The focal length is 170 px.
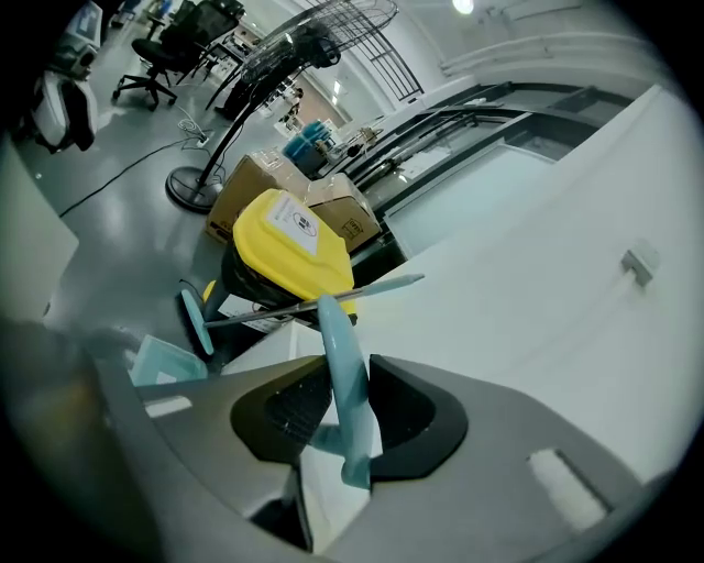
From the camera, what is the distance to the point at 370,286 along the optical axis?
1.048ft

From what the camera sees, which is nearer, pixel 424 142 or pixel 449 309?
pixel 449 309

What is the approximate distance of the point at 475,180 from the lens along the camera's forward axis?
868 mm

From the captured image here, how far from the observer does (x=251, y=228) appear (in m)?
0.294

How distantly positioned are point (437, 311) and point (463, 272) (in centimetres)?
11.2

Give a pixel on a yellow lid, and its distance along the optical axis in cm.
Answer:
(288, 236), 35.4 cm

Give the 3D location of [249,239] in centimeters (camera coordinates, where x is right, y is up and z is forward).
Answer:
(-20.1, 7.3, 28.5)

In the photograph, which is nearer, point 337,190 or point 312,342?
point 312,342

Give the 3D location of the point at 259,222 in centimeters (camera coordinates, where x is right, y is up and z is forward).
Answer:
(-19.6, 11.3, 30.8)

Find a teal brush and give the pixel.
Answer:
(196, 320)

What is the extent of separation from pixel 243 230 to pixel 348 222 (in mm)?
576

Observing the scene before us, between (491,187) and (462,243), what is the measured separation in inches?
32.35

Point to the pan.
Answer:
(166, 362)

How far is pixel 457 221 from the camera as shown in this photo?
0.826m

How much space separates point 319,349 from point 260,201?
0.399m

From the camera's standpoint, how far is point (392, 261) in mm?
1254

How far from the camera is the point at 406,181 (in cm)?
128.9

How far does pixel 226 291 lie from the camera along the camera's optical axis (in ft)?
1.162

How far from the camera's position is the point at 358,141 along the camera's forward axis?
2.275 metres

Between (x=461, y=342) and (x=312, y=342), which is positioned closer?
(x=461, y=342)

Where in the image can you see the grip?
[343, 364]
